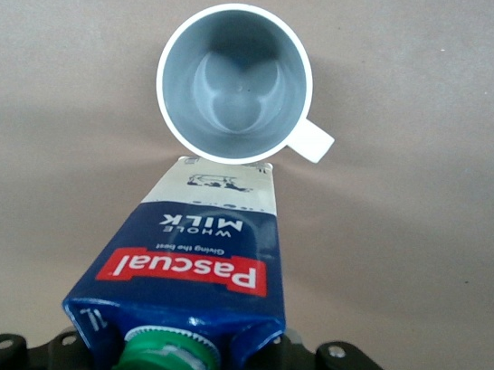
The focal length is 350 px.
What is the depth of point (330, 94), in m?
0.27
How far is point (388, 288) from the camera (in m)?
0.31
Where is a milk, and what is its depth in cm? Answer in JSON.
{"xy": [192, 266], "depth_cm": 12.0}
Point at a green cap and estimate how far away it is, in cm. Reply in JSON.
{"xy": [165, 365], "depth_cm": 9.4}
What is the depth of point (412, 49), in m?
0.26
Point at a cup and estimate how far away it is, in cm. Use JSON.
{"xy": [233, 83], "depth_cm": 27.5}
